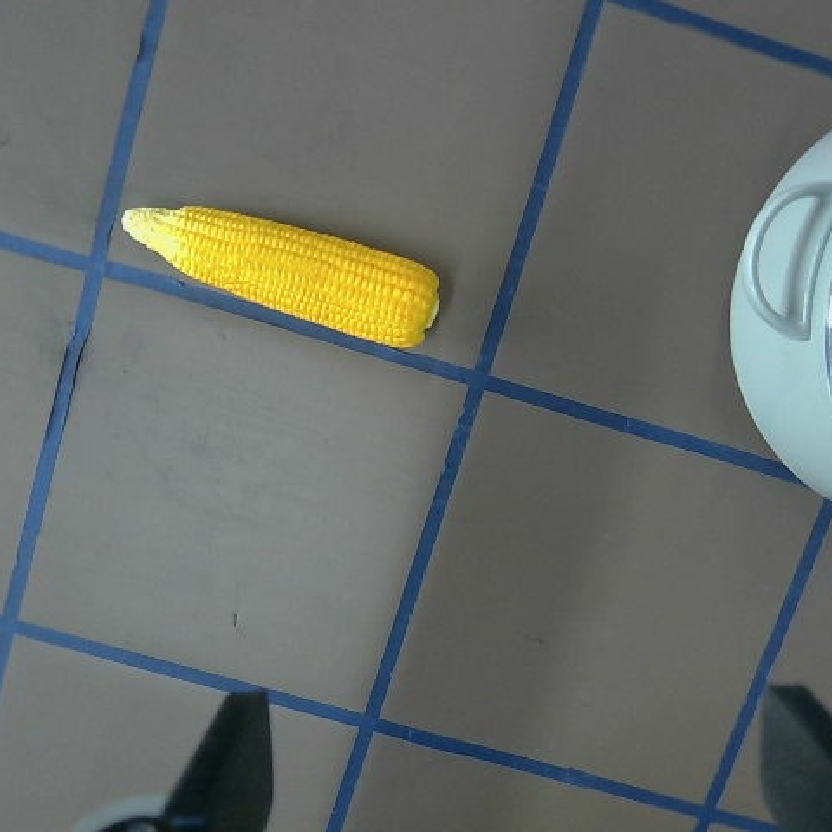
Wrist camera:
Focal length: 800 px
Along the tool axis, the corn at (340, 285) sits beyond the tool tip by 29.4 centimetres.
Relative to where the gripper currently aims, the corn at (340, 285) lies 7.1 centimetres to the left and 10.1 centimetres up.
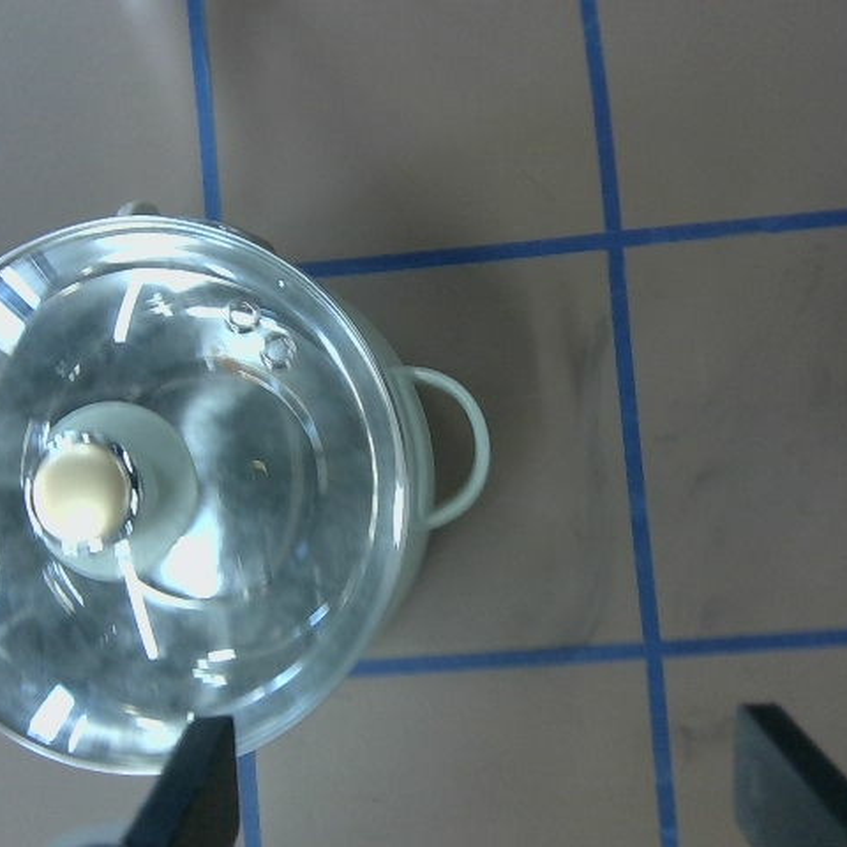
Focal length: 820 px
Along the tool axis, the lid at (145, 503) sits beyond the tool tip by 15.5 centimetres.
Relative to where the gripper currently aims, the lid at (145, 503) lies 11.7 centimetres to the left and 1.4 centimetres up.
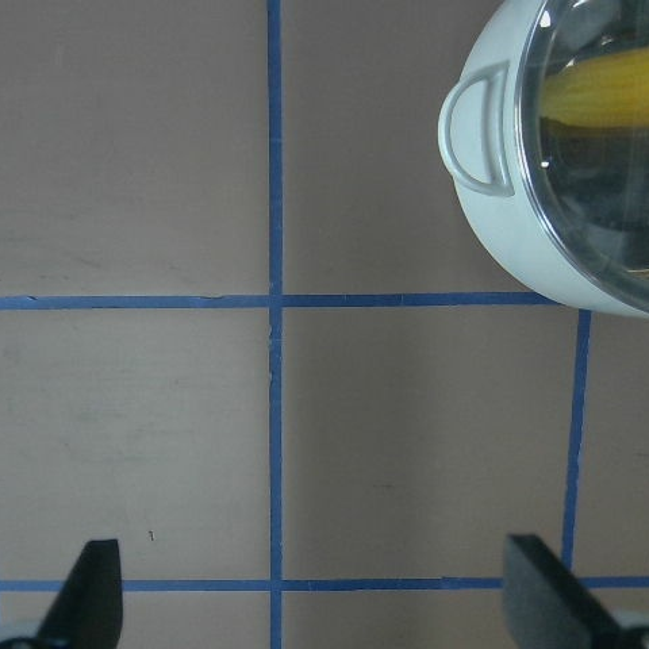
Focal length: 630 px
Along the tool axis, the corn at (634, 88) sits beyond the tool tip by 23.3 centimetres.
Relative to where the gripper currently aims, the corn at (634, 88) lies 21.4 centimetres to the right and 17.7 centimetres up.
